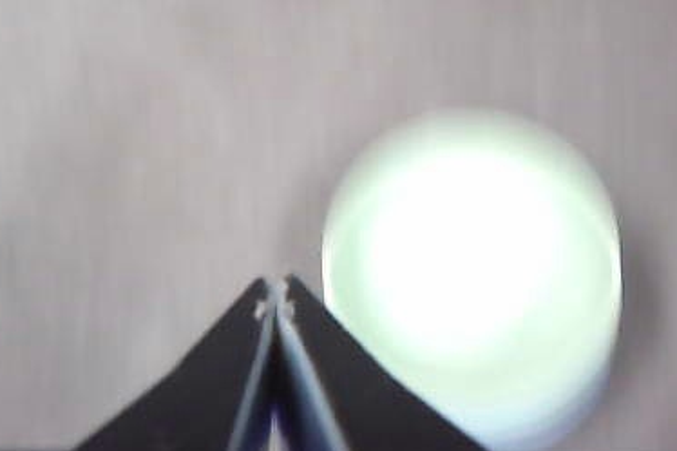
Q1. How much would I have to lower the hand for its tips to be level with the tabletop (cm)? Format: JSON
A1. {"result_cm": 30.1}

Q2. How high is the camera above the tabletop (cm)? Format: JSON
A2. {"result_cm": 41.8}

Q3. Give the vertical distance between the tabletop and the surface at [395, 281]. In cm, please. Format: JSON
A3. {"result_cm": 2.7}

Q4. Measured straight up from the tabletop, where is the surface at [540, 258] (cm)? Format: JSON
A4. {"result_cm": 4.1}

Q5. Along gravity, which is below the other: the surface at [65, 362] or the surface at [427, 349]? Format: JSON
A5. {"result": "surface at [65, 362]"}

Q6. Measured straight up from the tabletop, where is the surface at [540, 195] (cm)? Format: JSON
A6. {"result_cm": 4.6}

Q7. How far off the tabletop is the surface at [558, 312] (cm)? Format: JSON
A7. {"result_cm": 4.0}

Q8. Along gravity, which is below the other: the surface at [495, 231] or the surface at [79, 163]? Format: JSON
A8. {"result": "surface at [79, 163]"}

